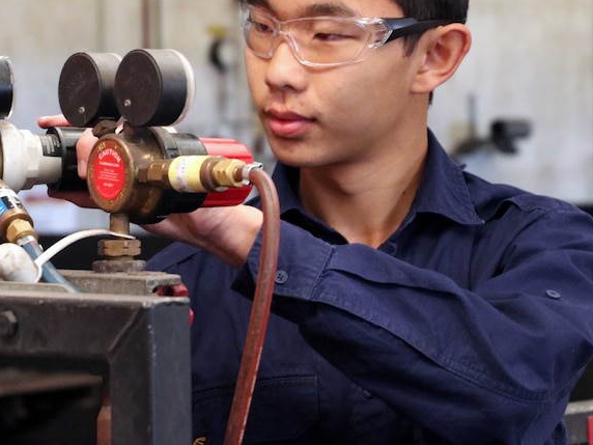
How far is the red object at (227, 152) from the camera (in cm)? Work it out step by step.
Edge pixels: (226, 138), (226, 206)
True size ~ 5.6 cm
Size in the image = 206 - 138 = 68 px
Focal length ~ 2160 px
Depth = focal length * true size / size in the image = 2160 * 5.6 / 68 = 177.9 cm
